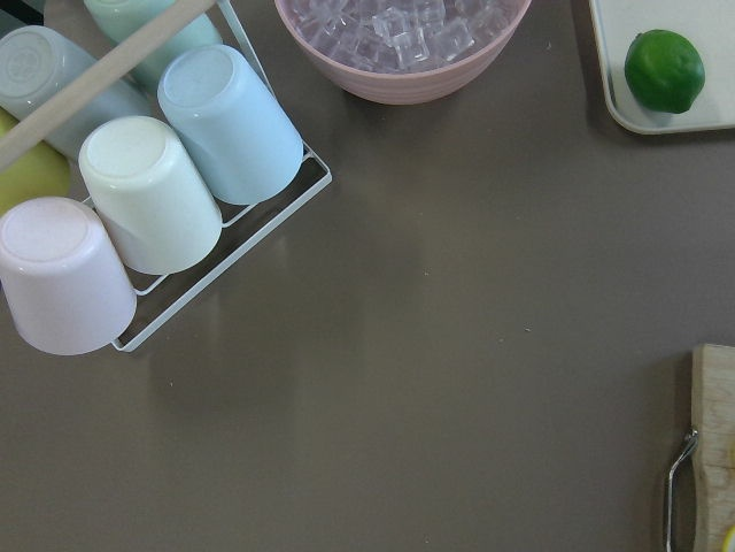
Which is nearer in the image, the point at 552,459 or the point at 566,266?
the point at 552,459

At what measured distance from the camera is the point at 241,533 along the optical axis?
0.414 m

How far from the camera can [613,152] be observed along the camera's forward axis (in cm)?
46.5

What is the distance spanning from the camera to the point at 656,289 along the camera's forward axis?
1.420ft

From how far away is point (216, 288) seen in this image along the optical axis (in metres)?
0.465

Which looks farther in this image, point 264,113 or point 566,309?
point 566,309

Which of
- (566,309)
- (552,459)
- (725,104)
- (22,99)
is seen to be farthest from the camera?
(725,104)

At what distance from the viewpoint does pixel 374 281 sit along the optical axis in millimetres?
454

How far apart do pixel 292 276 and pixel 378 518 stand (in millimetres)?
206

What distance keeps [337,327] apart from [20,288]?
0.226m

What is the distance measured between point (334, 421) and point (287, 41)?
362mm

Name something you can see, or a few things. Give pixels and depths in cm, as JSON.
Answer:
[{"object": "ice bowl", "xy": [402, 40], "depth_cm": 43.2}]

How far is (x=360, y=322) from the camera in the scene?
44.7 cm

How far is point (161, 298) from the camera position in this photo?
0.464 meters

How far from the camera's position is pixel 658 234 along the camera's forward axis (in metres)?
0.444

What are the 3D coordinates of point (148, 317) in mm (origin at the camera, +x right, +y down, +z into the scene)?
(-190, 34, 462)

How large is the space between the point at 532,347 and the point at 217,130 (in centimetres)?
28.7

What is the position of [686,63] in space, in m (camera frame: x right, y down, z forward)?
(0.253, -0.170, 0.421)
